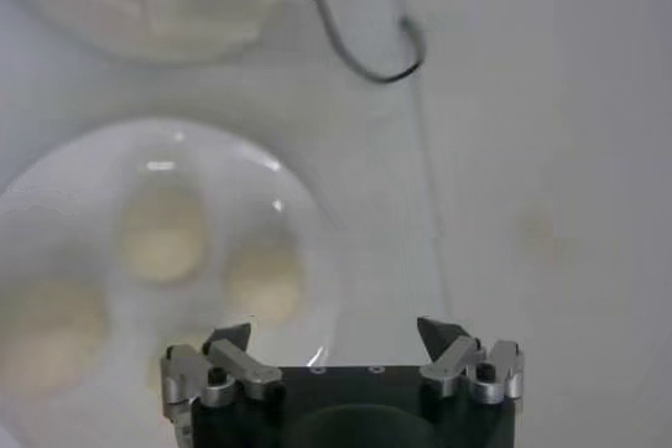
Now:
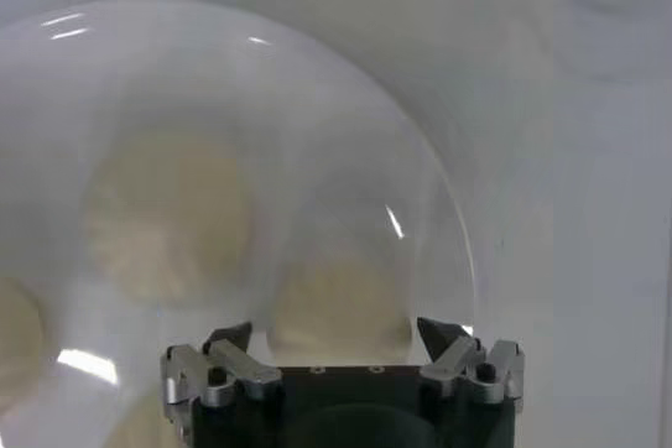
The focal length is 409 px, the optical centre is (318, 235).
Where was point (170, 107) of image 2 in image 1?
[151, 172]
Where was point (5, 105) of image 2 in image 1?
[62, 185]
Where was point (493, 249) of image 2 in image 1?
[341, 223]
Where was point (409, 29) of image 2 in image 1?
[271, 109]
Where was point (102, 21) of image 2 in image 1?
[111, 132]
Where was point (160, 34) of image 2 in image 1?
[142, 134]
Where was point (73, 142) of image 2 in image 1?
[100, 200]
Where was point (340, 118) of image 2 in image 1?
[246, 164]
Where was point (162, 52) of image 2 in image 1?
[144, 143]
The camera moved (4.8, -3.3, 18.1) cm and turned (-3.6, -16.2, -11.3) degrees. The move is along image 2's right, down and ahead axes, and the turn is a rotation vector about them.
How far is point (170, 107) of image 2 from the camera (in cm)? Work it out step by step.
Match in image 1: (151, 172)
Lens distortion: small
Corrected for the turn = (151, 172) rotated by (3.6, 16.2, 11.3) degrees = (290, 131)
Parallax in x = 290 − 170 = 120 px
Pixels from centre = 290 − 318 = -28 px
Depth = (focal length × move right − pixels from centre × move ahead) ÷ parallax = (409 × 4.8 − (-28) × 18.1) ÷ 120 = (1963.2 − (-506.8)) ÷ 120 = 2470 ÷ 120 = 20.6 cm
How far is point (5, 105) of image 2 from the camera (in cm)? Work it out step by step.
Match in image 1: (62, 185)
Lens distortion: small
Corrected for the turn = (62, 185) rotated by (3.6, 16.2, 11.3) degrees = (214, 132)
Parallax in x = 214 − 5 = 209 px
Pixels from centre = 214 − 318 = -104 px
Depth = (focal length × move right − pixels from centre × move ahead) ÷ parallax = (409 × 4.8 − (-104) × 18.1) ÷ 209 = (1963.2 − (-1882.4)) ÷ 209 = 3845.6 ÷ 209 = 18.4 cm
